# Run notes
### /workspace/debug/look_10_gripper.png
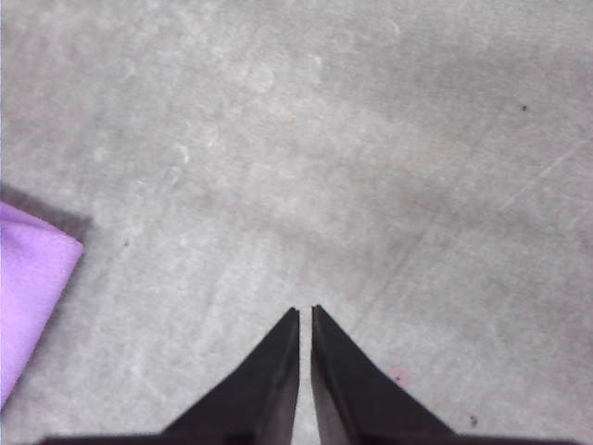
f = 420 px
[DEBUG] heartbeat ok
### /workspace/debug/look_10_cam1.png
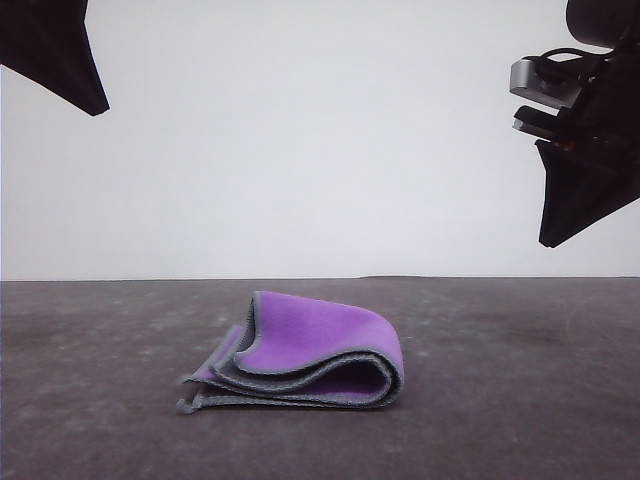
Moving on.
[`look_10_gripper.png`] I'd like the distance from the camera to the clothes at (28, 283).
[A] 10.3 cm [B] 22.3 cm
[B]
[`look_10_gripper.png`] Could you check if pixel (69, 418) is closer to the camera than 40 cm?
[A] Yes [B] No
[A]
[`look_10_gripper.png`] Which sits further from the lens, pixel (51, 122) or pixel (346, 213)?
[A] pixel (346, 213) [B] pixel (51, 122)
[B]
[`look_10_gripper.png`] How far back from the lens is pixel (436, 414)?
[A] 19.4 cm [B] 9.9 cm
[A]
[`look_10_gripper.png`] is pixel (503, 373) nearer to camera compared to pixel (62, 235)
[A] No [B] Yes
[B]
